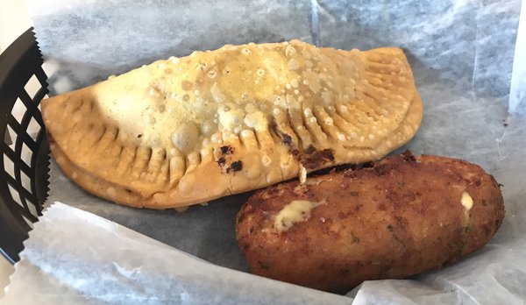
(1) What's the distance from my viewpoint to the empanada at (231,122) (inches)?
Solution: ~13.4 inches
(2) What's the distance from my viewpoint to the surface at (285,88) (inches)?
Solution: ~13.6 inches
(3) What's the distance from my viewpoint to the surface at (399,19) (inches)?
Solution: ~16.2 inches
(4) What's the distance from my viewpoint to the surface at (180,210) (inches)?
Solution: ~13.4 inches
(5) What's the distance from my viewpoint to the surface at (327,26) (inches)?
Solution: ~16.2 inches
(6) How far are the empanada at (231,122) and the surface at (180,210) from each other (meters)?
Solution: ~0.042 meters
